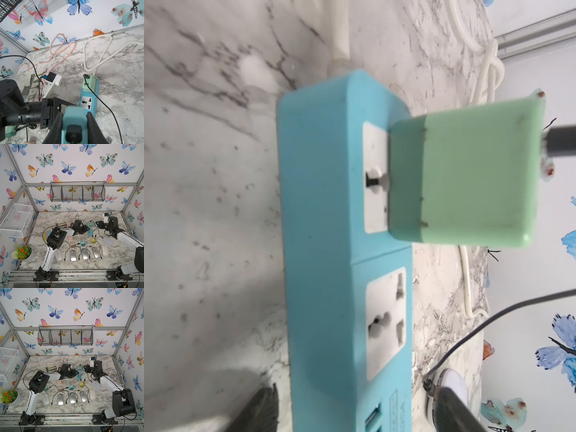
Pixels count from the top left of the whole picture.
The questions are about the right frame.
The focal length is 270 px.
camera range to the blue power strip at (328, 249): 8.9 cm
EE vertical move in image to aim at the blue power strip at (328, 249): Up
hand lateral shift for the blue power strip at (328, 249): 0.7 cm left
